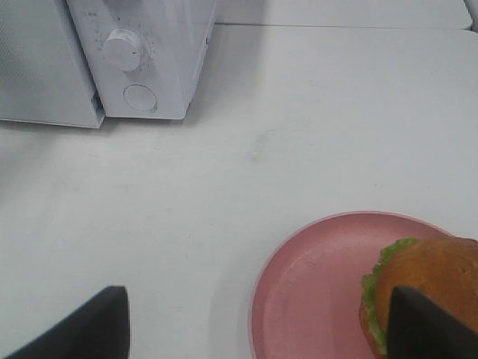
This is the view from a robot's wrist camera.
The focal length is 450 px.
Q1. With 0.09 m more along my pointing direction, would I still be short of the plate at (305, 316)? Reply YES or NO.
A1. YES

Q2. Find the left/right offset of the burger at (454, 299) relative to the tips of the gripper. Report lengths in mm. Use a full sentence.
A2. The left-right offset of the burger at (454, 299) with respect to the end effector is 122 mm to the right.

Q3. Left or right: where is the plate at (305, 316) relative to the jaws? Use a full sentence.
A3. To line up with the plate at (305, 316), the gripper must shift right.

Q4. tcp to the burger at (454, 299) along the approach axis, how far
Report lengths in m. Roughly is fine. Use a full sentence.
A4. The approach-axis offset between the TCP and the burger at (454, 299) is 0.13 m.

